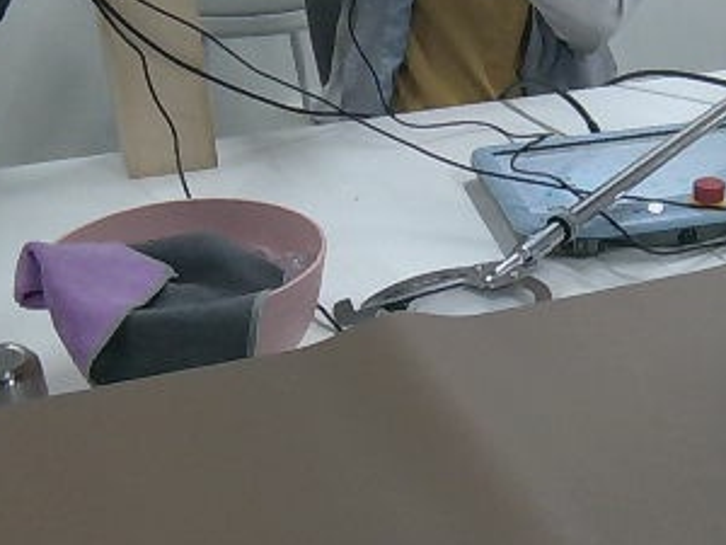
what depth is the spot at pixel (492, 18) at approximately 1498 millimeters
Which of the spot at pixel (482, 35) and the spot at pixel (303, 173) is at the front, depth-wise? the spot at pixel (303, 173)
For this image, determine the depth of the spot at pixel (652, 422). approximately 558 millimeters
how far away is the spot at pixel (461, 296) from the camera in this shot approximately 844 millimeters
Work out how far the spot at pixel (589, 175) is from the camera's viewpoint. approximately 1058 millimeters
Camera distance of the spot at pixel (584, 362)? approximately 615 millimeters
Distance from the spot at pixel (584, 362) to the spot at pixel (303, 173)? approximately 624 millimeters
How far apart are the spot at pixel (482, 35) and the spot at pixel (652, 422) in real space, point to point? approximately 1030 millimeters
